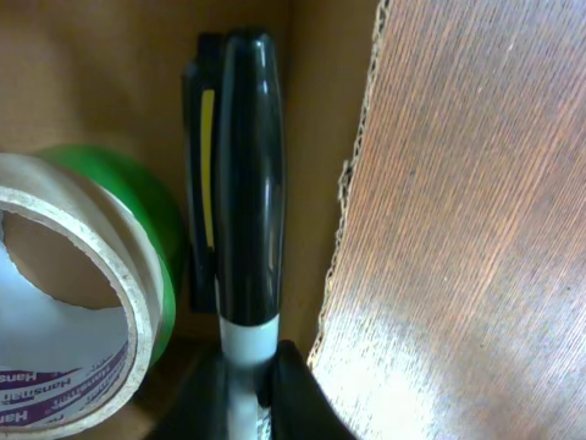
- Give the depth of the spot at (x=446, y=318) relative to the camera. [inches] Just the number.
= 8.7
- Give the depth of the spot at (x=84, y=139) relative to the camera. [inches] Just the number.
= 6.2
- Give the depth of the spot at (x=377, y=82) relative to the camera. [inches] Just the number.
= 6.5
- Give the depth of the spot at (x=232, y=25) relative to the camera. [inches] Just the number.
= 5.9
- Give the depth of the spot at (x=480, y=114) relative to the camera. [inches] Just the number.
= 7.0
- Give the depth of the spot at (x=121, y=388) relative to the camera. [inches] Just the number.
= 4.5
